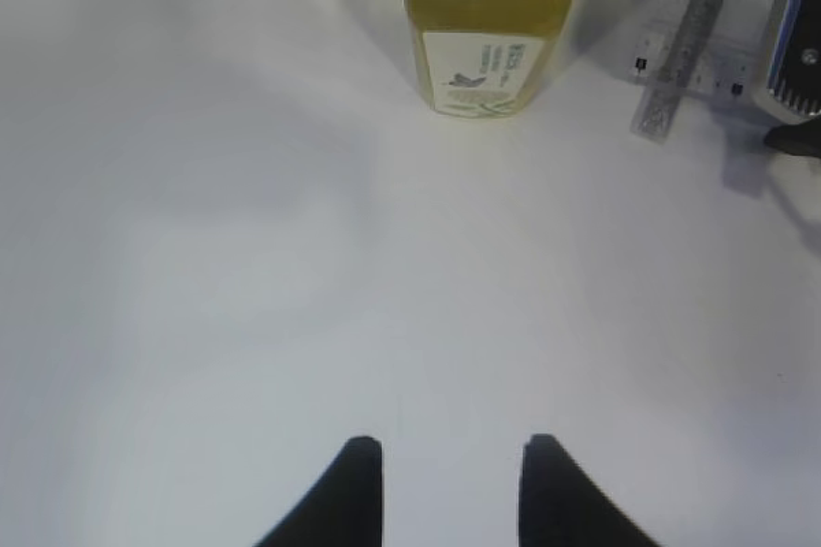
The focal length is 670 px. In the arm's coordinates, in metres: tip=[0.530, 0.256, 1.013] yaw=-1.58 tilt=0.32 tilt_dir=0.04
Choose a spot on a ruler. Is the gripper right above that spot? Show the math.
Ruler: at (678, 67)
Going straight down, the gripper lands at: (450, 344)
Offset right in the image ~ 0.116 m
Offset up in the image ~ 0.146 m
Image right, in the arm's axes = (cos(yaw), sin(yaw)) = (cos(-1.58), sin(-1.58)) = (-0.009, -1.000)
Image up, in the arm's axes = (-sin(yaw), cos(yaw)) = (1.000, -0.009)
Move = offset right * image right + offset up * image up = 0.116 * (-0.009, -1.000) + 0.146 * (1.000, -0.009) = (0.145, -0.117) m
Target = tip + move = (0.530, 0.256) + (0.145, -0.117) = (0.675, 0.139) m
Distance to move = sqrt(0.145**2 + (-0.117)**2) = 0.186 m
Lined up (within 0.02 m)? 0.186 >= 0.02, so no
